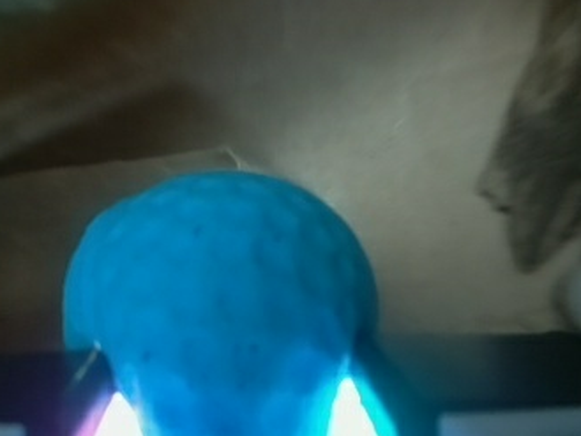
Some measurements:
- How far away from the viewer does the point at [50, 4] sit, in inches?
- 4.5 inches
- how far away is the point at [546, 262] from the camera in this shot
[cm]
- 13.6 centimetres
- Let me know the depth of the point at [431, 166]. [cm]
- 13.9 centimetres
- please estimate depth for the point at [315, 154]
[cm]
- 14.0 centimetres
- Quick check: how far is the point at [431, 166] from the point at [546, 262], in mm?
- 33 millimetres
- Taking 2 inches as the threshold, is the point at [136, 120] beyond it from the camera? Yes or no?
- yes
